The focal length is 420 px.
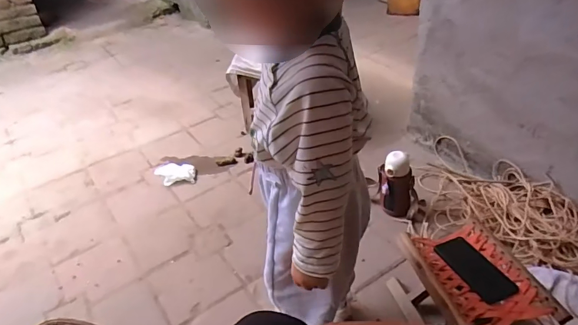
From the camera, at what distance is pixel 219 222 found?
1320 millimetres

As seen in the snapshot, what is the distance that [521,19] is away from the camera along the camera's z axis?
1106 millimetres

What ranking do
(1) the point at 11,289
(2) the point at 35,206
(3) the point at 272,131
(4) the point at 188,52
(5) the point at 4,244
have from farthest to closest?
(4) the point at 188,52 → (2) the point at 35,206 → (5) the point at 4,244 → (1) the point at 11,289 → (3) the point at 272,131

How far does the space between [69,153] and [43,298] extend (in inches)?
29.41

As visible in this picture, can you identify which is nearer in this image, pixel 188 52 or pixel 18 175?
pixel 18 175

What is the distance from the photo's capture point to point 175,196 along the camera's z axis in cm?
143.7

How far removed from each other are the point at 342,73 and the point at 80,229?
1.15 meters

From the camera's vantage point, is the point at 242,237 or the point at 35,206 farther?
the point at 35,206

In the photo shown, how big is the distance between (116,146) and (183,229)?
0.63 m

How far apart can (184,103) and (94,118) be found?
0.41m

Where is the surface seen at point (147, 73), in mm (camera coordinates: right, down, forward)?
(-765, -482, 2250)

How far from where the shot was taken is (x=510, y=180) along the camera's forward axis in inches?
52.63

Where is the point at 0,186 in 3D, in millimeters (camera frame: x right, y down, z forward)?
(-1068, 90, 1539)

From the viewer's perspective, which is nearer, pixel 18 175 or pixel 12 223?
pixel 12 223

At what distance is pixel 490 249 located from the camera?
94.7 cm

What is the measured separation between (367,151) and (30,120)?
1.54 m

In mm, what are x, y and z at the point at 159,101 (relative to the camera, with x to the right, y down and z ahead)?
(-605, -285, 1950)

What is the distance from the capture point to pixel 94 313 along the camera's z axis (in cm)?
108.0

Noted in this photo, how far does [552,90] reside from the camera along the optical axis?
1128 millimetres

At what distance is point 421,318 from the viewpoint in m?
0.99

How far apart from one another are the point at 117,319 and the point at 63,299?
192 millimetres

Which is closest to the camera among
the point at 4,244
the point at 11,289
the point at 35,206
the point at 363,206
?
the point at 363,206

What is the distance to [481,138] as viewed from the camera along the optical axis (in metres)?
1.36
